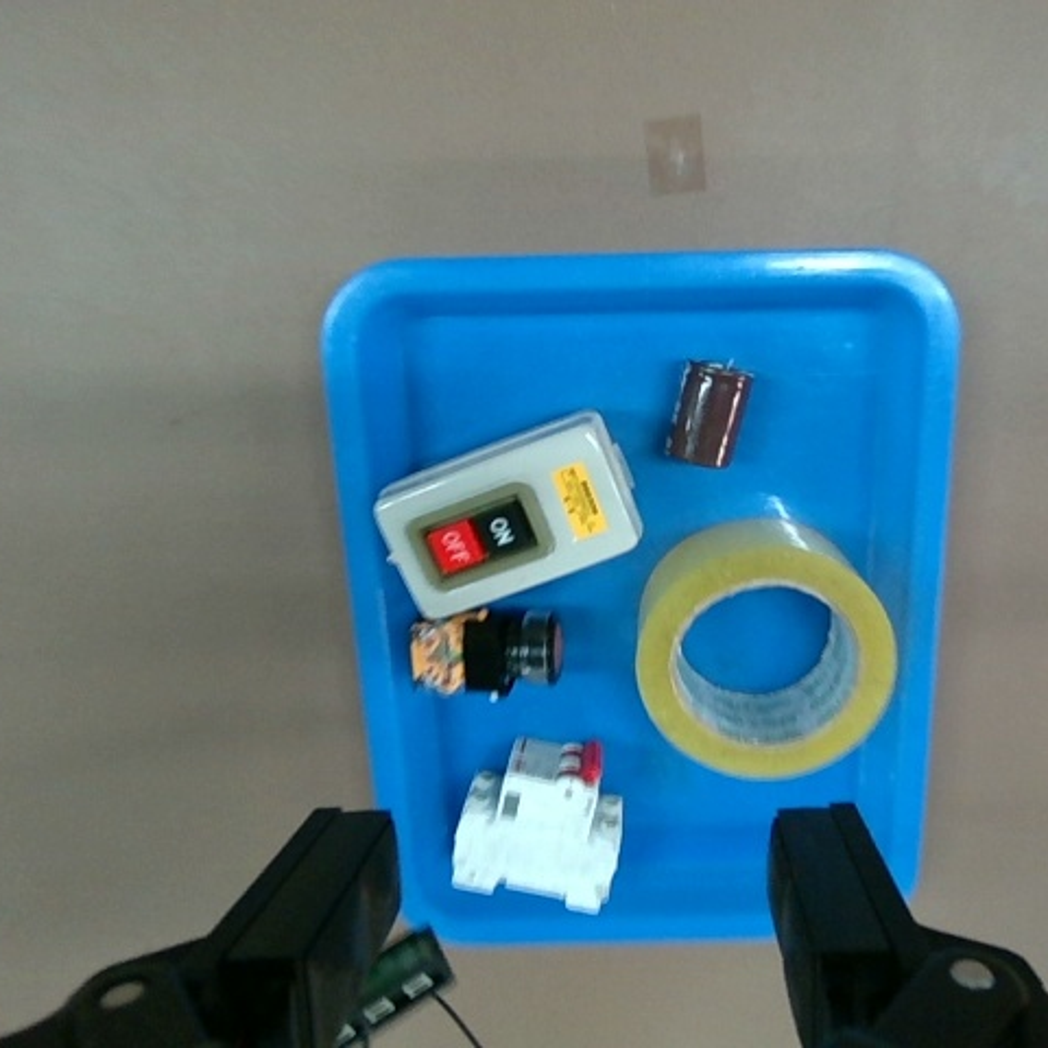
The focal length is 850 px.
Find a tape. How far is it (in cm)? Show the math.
Position in the image: (784, 732)
Edges: (638, 649), (896, 649)
Size in pixels = 896 − 638 = 258 px
Real size ≈ 11.1 cm
Depth = focal length × real size / size in pixels = 850 × 11.1 / 258 = 36.6 cm
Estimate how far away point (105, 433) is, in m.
0.385
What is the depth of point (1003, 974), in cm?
9.5
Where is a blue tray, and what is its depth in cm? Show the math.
Position in the image: (453, 354)
Edges: (354, 605), (939, 590)
Size in pixels = √((939 − 354)² + (605 − 590)²) = 585 px
Real size ≈ 26.2 cm
Depth = focal length × real size / size in pixels = 850 × 26.2 / 585 = 38.1 cm
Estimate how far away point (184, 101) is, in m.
0.348
